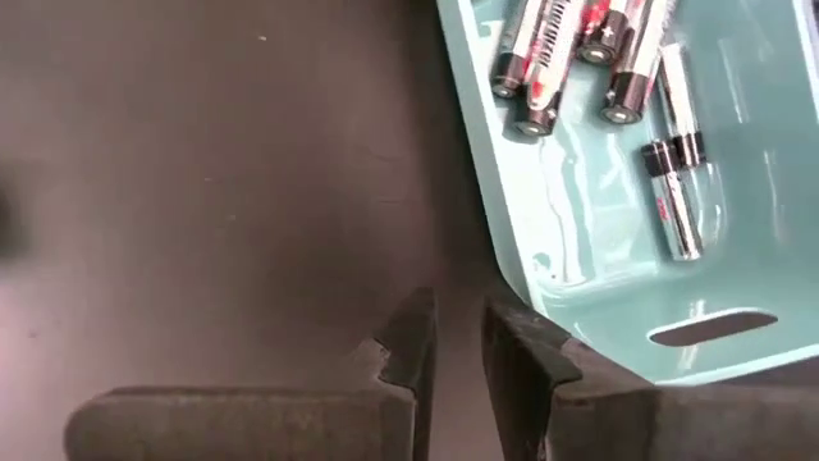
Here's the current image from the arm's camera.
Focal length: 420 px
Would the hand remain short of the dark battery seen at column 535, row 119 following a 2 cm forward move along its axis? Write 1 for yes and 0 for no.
1
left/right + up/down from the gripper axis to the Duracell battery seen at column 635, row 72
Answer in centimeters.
Move 6.4 cm to the right and 5.8 cm up.
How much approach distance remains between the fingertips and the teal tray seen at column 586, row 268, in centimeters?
Around 3.8 cm to go.
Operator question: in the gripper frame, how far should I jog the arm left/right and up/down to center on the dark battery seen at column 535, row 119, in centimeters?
The alignment correction needed for the dark battery seen at column 535, row 119 in the gripper frame is 2.9 cm to the right and 4.2 cm up.
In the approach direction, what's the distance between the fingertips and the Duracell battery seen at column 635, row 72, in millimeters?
The Duracell battery seen at column 635, row 72: 56 mm.
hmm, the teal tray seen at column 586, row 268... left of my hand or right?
I'd say right.
